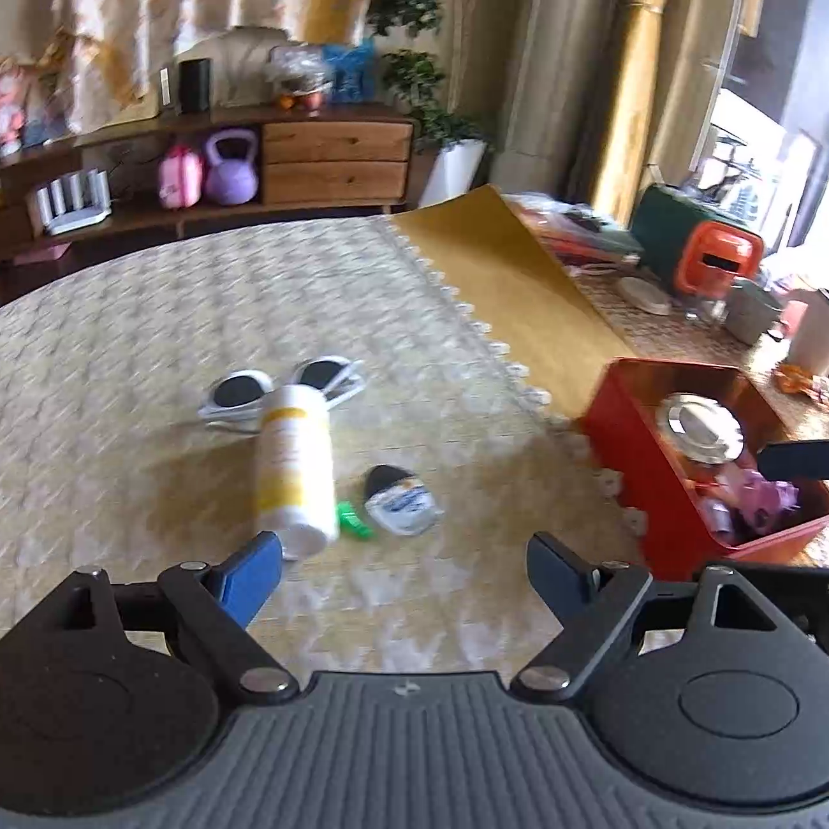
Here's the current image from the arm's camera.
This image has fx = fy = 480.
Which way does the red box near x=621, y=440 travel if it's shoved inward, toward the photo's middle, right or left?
left
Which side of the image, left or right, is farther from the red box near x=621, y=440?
left
